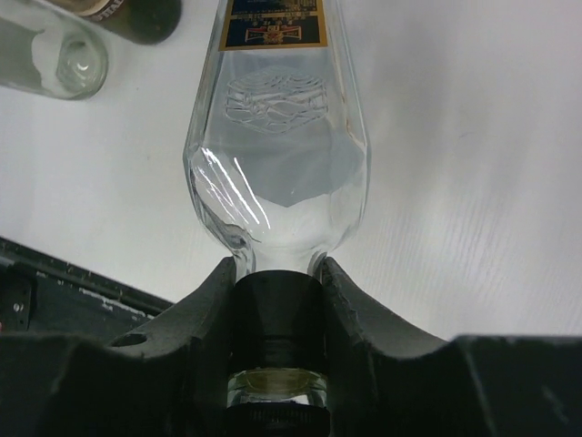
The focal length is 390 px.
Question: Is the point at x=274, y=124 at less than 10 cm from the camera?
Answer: no

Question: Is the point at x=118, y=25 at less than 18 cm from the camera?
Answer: no

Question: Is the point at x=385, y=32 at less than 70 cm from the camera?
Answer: yes

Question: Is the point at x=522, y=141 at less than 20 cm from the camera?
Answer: no

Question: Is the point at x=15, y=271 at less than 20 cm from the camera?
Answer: no

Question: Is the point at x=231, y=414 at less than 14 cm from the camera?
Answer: yes

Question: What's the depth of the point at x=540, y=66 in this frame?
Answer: 29.1 cm

